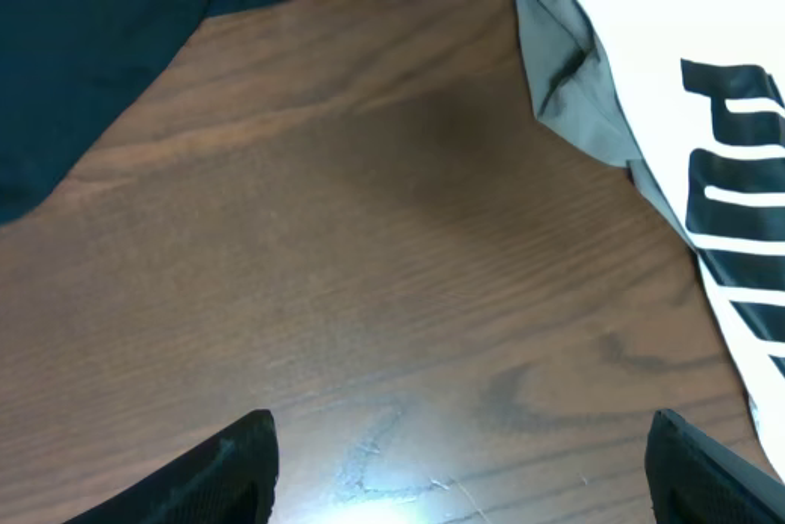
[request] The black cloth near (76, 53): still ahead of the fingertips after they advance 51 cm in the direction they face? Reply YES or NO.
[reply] NO
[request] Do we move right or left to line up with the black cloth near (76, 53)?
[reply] left
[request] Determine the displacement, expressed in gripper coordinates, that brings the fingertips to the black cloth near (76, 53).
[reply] left 24.0 cm / up 6.8 cm / forward 25.7 cm
